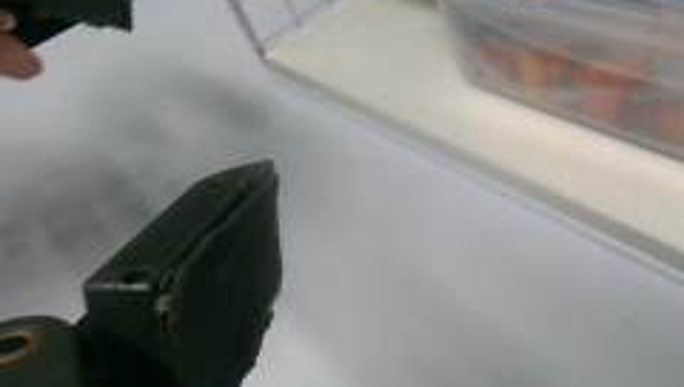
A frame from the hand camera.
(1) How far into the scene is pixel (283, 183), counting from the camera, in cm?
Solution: Depth: 28.6cm.
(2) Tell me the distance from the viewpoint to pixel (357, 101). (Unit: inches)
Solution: 11.6in or so.
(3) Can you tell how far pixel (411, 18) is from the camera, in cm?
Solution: About 33.1cm from the camera.
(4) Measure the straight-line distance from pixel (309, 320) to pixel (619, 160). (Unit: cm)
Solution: approx 12.4cm
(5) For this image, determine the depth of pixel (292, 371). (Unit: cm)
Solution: 21.3cm, roughly.
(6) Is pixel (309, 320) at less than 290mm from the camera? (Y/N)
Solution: Y
